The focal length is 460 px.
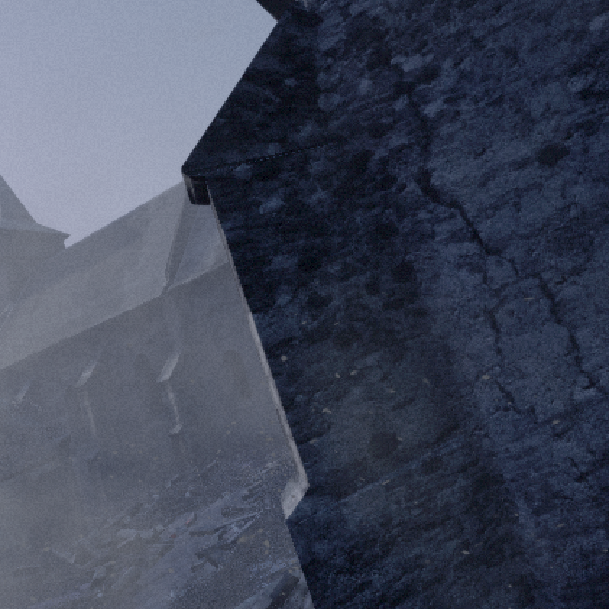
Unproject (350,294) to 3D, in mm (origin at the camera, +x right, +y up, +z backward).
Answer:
(359, 91, -3476)

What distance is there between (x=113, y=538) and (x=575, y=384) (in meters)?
11.9

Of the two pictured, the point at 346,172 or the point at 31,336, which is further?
the point at 31,336

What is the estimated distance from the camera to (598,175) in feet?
9.47

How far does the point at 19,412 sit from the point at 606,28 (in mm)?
18843

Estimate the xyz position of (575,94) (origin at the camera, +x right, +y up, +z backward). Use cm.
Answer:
(187, 145, -290)

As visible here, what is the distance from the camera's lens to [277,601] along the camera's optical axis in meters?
6.45

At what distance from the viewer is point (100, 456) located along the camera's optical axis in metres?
19.6

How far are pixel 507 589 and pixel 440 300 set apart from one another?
202 centimetres

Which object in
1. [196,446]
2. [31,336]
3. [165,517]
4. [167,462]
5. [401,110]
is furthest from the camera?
[31,336]

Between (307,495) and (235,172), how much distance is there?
234 centimetres

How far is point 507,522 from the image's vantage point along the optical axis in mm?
3368

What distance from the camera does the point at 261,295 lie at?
3384 millimetres

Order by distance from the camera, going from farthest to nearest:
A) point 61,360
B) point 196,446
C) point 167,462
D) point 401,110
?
point 61,360 > point 167,462 > point 196,446 > point 401,110

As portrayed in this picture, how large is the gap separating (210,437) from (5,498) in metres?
6.35

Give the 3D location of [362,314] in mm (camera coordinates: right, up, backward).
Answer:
(445, -60, -3472)

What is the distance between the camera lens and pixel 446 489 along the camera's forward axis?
11.0 feet

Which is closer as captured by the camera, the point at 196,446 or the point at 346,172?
the point at 346,172

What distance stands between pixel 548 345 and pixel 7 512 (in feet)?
53.0

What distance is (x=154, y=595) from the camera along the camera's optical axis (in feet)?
30.9

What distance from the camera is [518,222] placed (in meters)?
3.15

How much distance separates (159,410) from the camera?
2027cm

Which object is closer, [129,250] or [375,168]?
[375,168]
